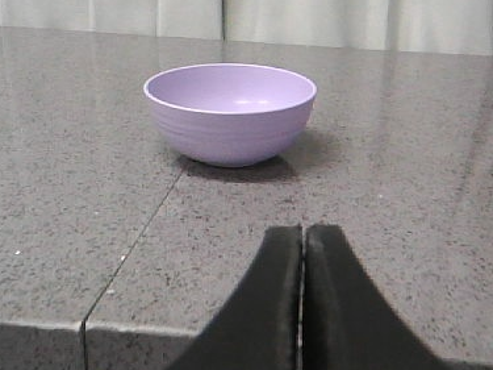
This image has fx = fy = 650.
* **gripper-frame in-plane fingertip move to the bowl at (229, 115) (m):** 0.049 to the left and 0.093 down
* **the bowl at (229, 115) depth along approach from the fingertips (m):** 0.318
